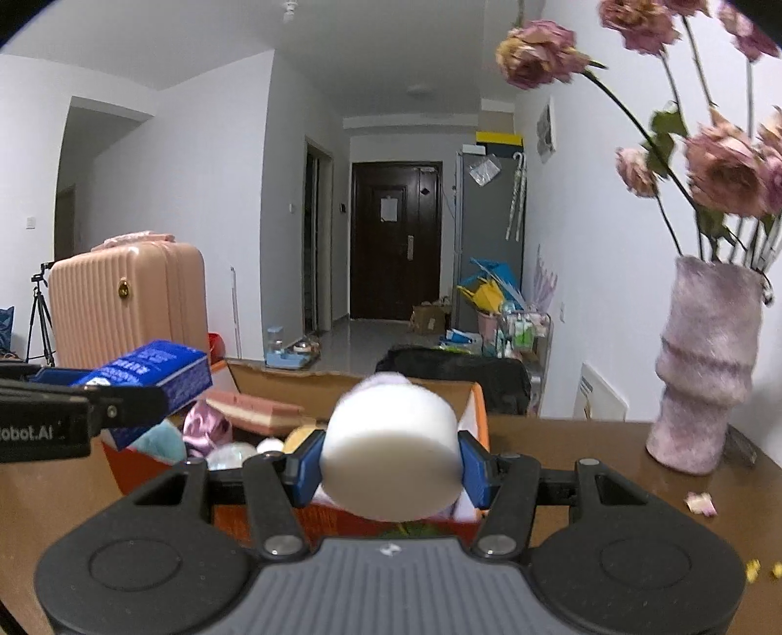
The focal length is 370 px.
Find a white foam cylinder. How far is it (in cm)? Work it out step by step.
Location: (392, 457)
Edges: (321, 456), (459, 450)
Size in the image = sqrt((459 - 321)^2 + (456 - 450)^2) = 138 px
Real size ≈ 4.7 cm
Depth = focal length * real size / size in the image = 370 * 4.7 / 138 = 12.6 cm
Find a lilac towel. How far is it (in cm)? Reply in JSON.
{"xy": [196, 435], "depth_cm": 29.2}
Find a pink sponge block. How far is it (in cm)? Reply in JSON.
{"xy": [259, 415], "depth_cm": 35.7}
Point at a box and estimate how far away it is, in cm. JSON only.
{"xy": [427, 320], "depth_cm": 414.6}
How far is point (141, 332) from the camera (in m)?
0.40
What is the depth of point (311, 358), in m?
3.04
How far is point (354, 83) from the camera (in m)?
2.94
